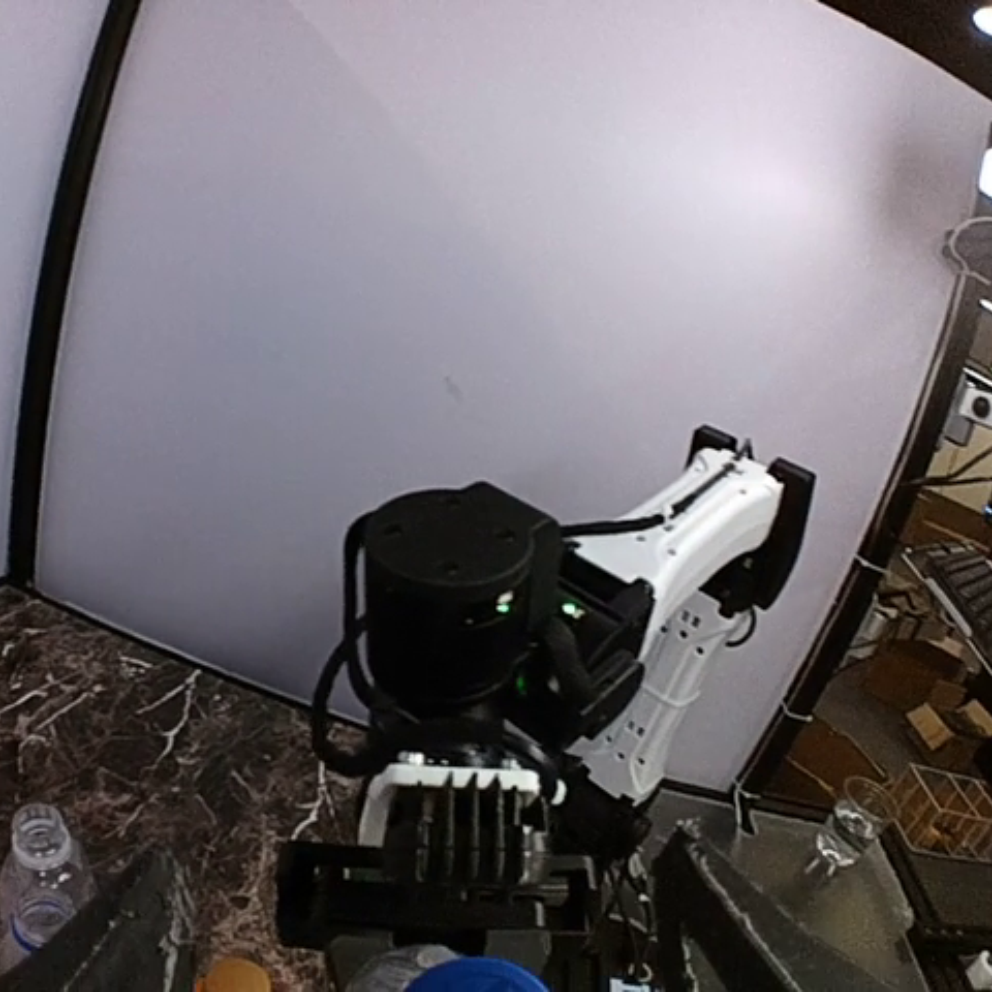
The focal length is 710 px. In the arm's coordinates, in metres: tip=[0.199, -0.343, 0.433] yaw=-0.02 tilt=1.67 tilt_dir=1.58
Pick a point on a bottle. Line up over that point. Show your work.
Bottle: at (40, 866)
Where the gripper would land: below the picture
Offset right in the picture ~ -0.138 m
Offset up in the picture ~ 0.149 m
Picture right, in the arm's axes = (cos(yaw), sin(yaw)) = (cos(-0.02), sin(-0.02)) = (1.000, -0.020)
Picture up, in the arm's axes = (-sin(yaw), cos(yaw)) = (0.020, 1.000)
Move = offset right * picture right + offset up * picture up = -0.138 * (1.000, -0.020) + 0.149 * (0.020, 1.000) = (-0.135, 0.152) m
New position = tip + move = (0.199, -0.343) + (-0.135, 0.152) = (0.064, -0.191) m
Length of the move = sqrt((-0.135)**2 + 0.152**2) = 0.203 m
Already lined up (within 0.02 m)? 0.203 >= 0.02, so no
